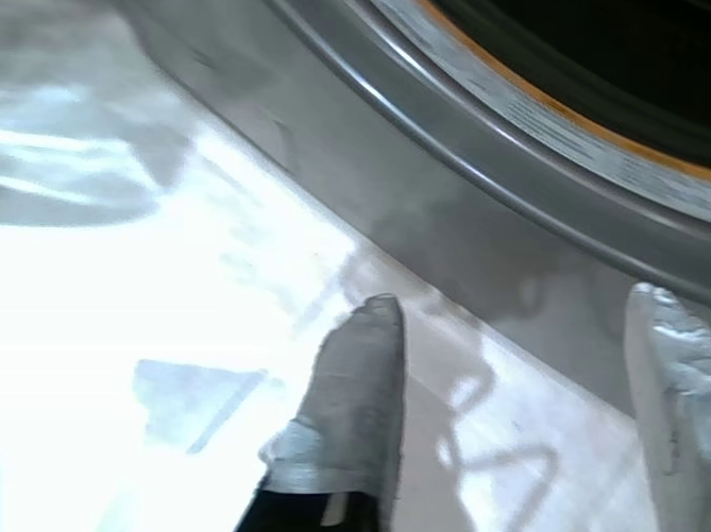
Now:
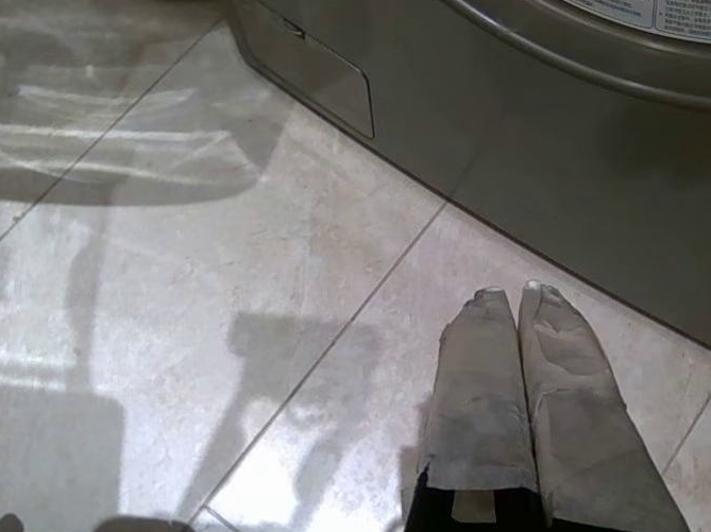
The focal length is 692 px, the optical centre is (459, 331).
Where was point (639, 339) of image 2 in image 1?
[561, 402]
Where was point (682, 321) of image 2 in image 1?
[607, 394]
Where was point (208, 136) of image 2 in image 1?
[103, 146]
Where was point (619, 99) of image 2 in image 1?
[560, 235]
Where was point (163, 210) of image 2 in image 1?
[50, 233]
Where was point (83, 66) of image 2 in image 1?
out of view
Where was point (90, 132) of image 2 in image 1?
out of view
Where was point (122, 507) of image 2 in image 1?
out of view
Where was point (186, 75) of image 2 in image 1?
[79, 69]
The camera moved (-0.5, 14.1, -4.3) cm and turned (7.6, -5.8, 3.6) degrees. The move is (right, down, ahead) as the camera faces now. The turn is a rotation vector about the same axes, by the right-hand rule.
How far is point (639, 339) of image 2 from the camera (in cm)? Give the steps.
Same point in image 1: (561, 402)
Lens distortion: small
With the camera's turn undone = (561, 402) rotated by (-7.6, 5.8, -3.6) degrees = (645, 490)
Shift in y = 490 - 339 = 151 px
Pixels from centre = 490 - 331 = 159 px
Depth = (focal length · move down - pixels from centre · move ahead) / shift = (692 · 14.1 - 159 · (-4.3)) / 151 = (9757.2 - (-683.7)) / 151 = 10440.9 / 151 = 69.1 cm
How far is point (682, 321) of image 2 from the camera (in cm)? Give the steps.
Same point in image 1: (607, 394)
Lens distortion: small
With the camera's turn undone = (607, 394) rotated by (-7.6, 5.8, -3.6) degrees = (693, 479)
Shift in y = 479 - 321 = 158 px
Pixels from centre = 479 - 331 = 148 px
Depth = (focal length · move down - pixels from centre · move ahead) / shift = (692 · 14.1 - 148 · (-4.3)) / 158 = (9757.2 - (-636.4)) / 158 = 10393.6 / 158 = 65.8 cm
